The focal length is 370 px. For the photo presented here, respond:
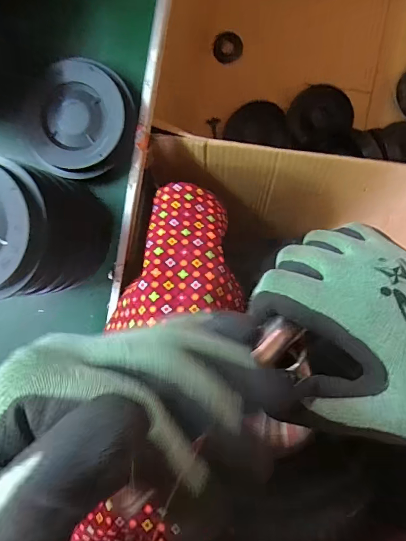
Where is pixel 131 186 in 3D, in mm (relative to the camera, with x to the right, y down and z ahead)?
(-80, -94, 411)

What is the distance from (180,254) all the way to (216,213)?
6.7 centimetres

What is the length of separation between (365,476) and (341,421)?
24.8 cm

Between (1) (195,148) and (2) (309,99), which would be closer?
(1) (195,148)

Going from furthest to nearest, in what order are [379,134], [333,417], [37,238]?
[379,134], [37,238], [333,417]

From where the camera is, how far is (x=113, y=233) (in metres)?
0.415

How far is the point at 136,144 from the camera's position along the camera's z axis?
1.332 feet

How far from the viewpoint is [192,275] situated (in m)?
0.312

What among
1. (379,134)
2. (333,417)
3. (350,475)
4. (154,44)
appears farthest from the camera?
(379,134)

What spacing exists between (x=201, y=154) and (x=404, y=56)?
0.577 meters

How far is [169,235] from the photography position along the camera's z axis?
33.6cm

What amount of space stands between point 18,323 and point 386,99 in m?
0.783

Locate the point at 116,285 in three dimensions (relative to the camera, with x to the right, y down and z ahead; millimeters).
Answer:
(-99, 17, 418)

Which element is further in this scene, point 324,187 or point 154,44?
point 324,187

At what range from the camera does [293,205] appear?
1.672 feet

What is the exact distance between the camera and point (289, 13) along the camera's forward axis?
0.734 metres

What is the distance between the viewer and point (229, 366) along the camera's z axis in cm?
14.5

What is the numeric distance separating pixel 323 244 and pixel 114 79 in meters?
0.292

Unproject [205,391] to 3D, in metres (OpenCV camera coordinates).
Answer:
(0.001, 0.045, 0.135)

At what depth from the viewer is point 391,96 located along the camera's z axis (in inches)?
29.33

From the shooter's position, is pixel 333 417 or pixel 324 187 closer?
pixel 333 417

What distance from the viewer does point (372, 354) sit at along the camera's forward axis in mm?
170

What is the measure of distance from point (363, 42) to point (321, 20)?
97mm
